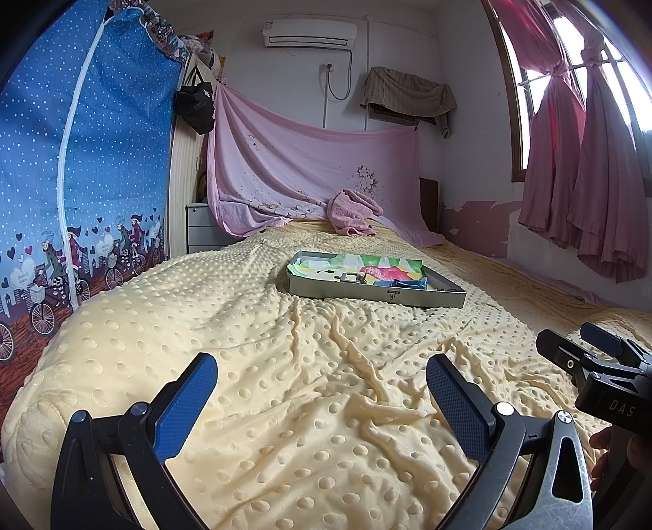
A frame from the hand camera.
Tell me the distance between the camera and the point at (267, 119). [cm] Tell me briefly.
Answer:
Somewhere near 161.2 centimetres.
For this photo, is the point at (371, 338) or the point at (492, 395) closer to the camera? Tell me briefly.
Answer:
the point at (492, 395)
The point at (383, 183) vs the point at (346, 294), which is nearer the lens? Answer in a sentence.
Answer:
It's the point at (346, 294).
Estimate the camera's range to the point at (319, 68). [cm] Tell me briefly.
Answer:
154.6 centimetres or so.
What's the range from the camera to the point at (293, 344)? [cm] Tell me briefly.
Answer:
Approximately 27.3 centimetres.
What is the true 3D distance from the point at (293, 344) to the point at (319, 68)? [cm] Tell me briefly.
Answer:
roughly 228.3 centimetres
